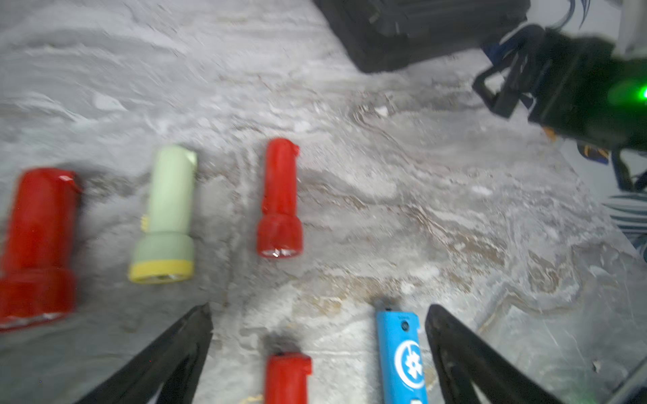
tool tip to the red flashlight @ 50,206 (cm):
24.4
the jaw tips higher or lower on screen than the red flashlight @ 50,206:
lower
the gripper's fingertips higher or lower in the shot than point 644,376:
higher
